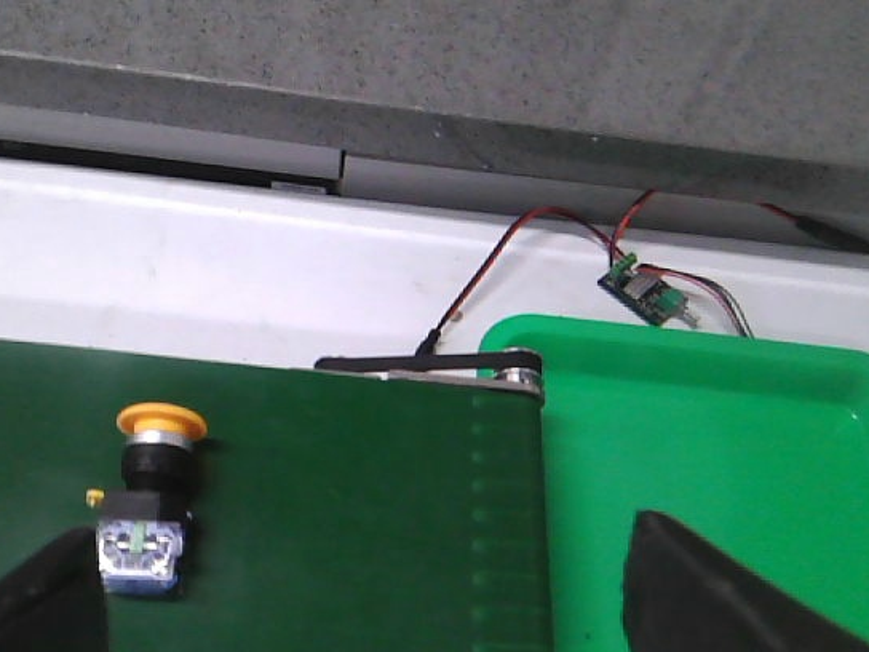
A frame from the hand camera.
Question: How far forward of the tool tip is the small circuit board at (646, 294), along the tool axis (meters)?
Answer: about 0.392 meters

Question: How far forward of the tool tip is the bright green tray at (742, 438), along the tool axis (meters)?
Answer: about 0.319 meters

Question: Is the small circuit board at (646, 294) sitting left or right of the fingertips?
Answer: right

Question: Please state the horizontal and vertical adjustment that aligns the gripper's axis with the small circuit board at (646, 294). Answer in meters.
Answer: 0.178 meters right, 0.064 meters down

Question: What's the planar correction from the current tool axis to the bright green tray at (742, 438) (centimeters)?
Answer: 21.7 centimeters right, 13.0 centimeters down

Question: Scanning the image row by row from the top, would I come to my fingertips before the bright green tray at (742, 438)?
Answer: no

